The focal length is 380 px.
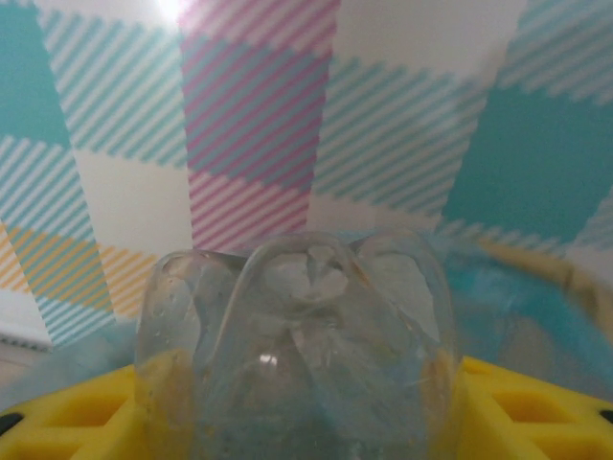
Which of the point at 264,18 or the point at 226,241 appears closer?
the point at 264,18

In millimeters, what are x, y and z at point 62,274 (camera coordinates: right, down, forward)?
(-224, 40, 349)

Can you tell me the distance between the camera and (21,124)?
0.26 meters

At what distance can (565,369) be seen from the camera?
14.7cm

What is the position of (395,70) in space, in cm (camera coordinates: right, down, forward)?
(5.0, -8.7, 20.3)

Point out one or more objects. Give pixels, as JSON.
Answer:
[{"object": "clear bottle", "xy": [297, 326]}]

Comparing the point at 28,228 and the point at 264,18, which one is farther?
the point at 28,228

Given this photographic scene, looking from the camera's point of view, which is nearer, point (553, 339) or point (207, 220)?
point (553, 339)

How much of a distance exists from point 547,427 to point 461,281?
0.377ft

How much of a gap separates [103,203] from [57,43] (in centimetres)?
11.4

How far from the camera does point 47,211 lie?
30.7 centimetres

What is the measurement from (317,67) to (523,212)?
0.16 m

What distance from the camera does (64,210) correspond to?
30.3cm

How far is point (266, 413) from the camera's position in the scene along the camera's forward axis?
0.203 feet

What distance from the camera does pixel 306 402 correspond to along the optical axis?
62 millimetres

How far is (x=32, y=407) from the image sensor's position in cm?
6.6

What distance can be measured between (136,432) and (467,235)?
9.42 inches

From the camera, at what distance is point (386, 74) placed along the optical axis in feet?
0.67
